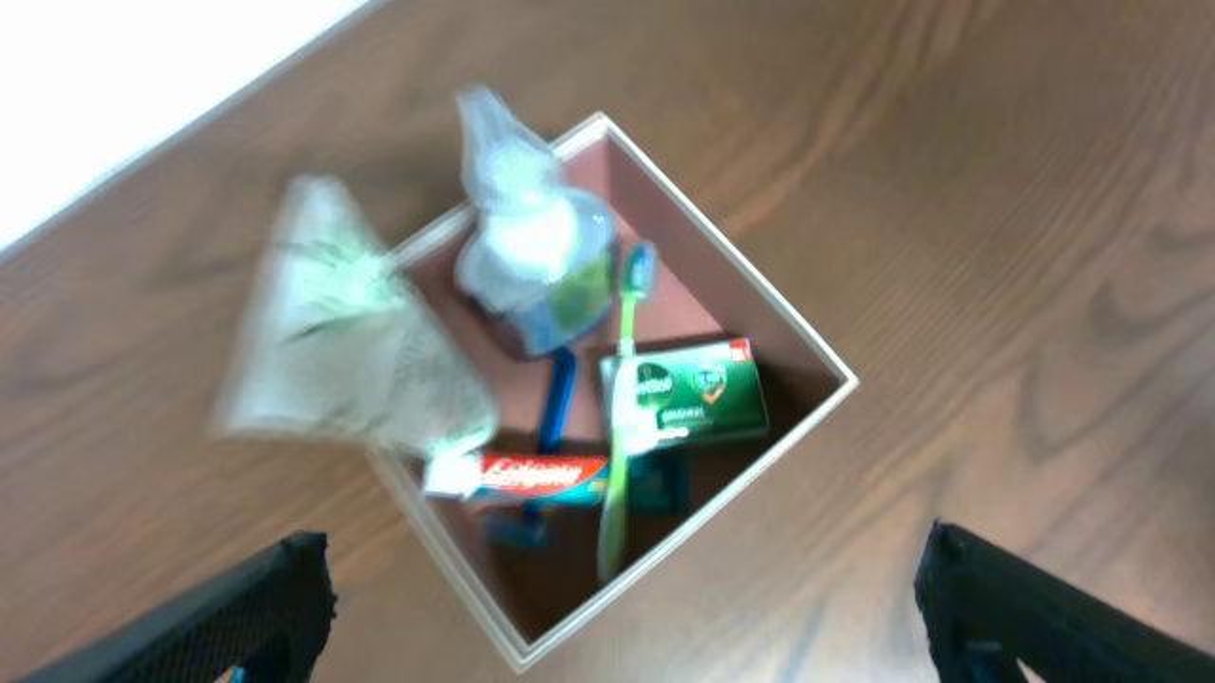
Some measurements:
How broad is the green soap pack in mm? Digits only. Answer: 70
